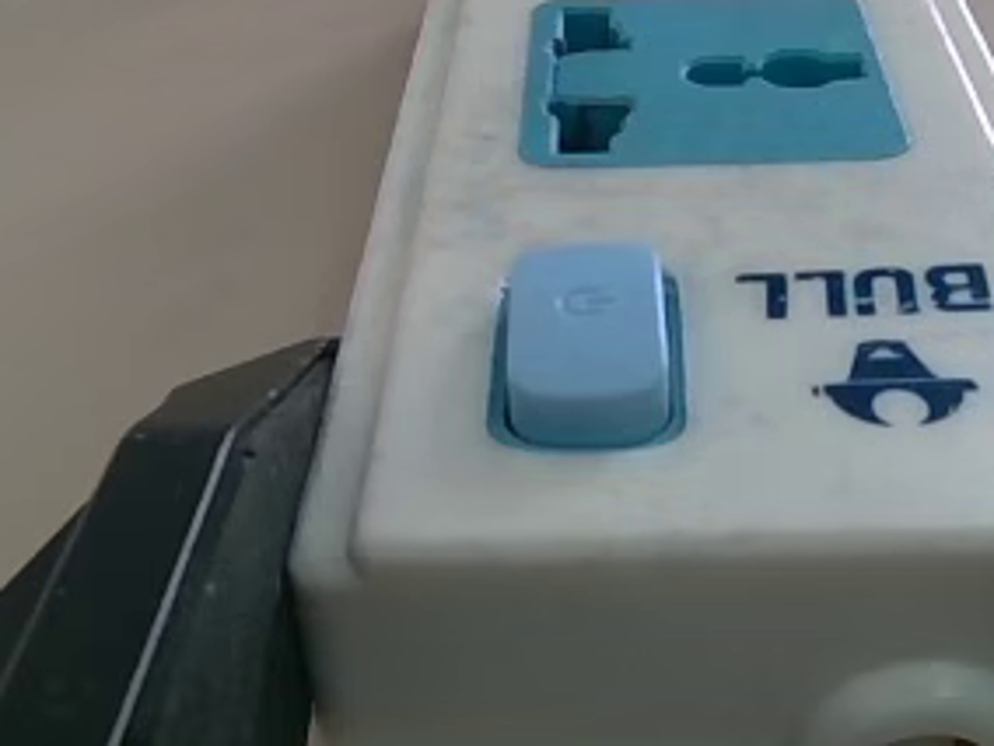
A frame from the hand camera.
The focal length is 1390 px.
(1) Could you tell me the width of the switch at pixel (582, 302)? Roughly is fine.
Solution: Probably around 0.01 m.
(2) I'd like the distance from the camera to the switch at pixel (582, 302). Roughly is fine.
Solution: Depth: 0.09 m.
